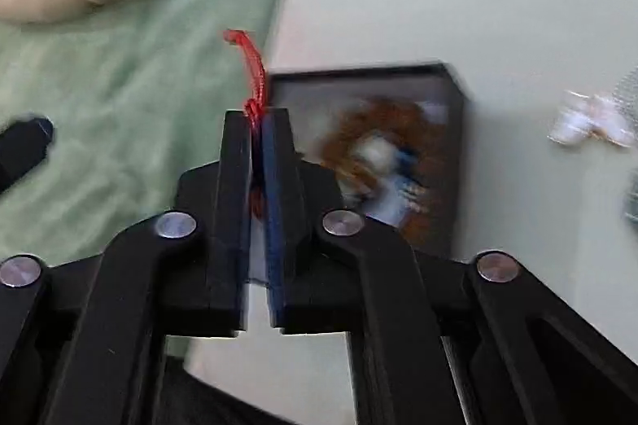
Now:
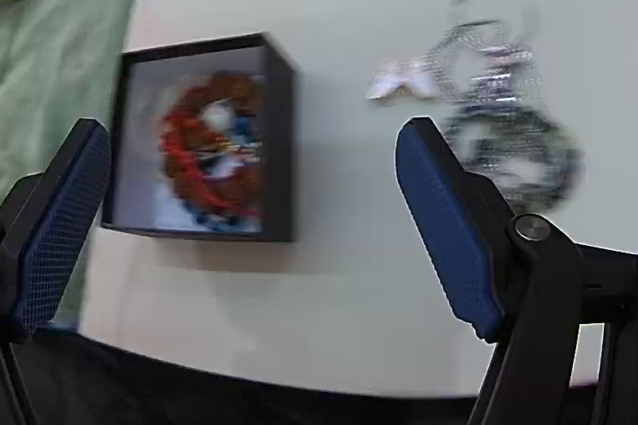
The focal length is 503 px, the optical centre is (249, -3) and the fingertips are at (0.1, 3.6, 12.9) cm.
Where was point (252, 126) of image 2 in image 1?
[417, 167]
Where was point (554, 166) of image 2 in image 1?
out of view
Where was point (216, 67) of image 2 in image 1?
[377, 93]
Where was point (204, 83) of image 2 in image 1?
[362, 110]
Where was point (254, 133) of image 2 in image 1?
[418, 176]
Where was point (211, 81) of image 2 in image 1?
[371, 109]
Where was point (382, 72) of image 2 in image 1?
[570, 109]
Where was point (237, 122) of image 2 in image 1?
[399, 160]
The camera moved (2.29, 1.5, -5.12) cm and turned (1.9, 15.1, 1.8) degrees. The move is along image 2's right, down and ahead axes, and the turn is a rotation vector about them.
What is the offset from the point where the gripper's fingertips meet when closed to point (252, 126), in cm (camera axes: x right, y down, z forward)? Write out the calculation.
In image 1: (417, 167)
Lens distortion: too large to triangulate
Depth by eye ≈ 30.4 cm
Right of the camera ≈ 0.2 cm
Down from the camera ≈ 8.0 cm
From the fingertips = (right, down, depth) - fingertips = (0.2, 8.0, 30.4) - (0.1, 3.6, 12.9) = (0.1, 4.4, 17.5) cm
Is that point where the fingertips would close? no
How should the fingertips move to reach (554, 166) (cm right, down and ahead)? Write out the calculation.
In image 1: out of view, so can't triangulate
Depth by eye ≈ 22.5 cm
Right of the camera ≈ 16.6 cm
Down from the camera ≈ 9.2 cm
From the fingertips = (right, down, depth) - fingertips = (16.6, 9.2, 22.5) - (0.1, 3.6, 12.9) = (16.5, 5.6, 9.6) cm
Is that point where the fingertips would close? no
